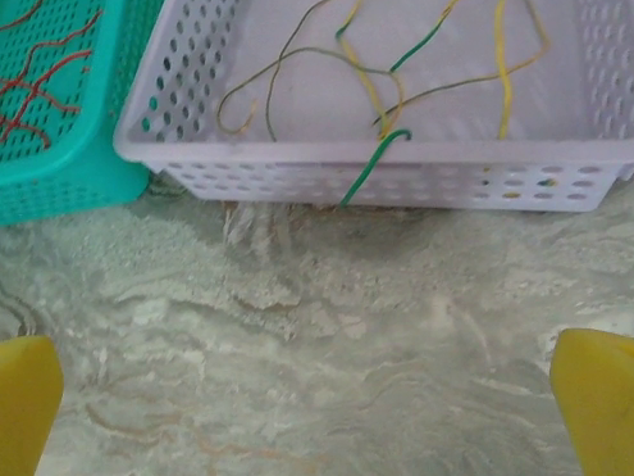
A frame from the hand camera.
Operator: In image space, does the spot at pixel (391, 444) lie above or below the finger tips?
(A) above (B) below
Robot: (B)
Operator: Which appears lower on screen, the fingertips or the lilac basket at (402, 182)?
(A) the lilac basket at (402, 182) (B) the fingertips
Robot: (B)
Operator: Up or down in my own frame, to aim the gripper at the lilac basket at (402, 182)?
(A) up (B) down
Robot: (B)
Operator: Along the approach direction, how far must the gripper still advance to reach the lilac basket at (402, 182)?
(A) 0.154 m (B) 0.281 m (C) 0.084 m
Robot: (A)
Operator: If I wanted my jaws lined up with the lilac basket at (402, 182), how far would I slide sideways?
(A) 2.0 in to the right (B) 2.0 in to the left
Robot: (A)
